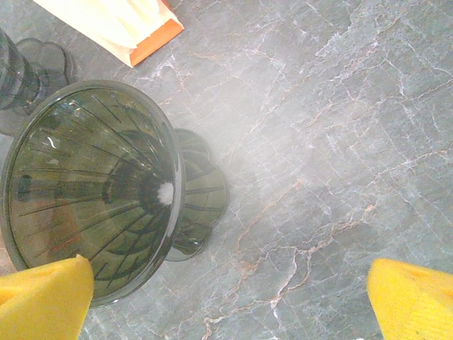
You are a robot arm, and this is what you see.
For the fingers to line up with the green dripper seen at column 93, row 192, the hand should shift nine centimetres left.
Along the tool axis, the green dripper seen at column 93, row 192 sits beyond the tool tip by eight centimetres.
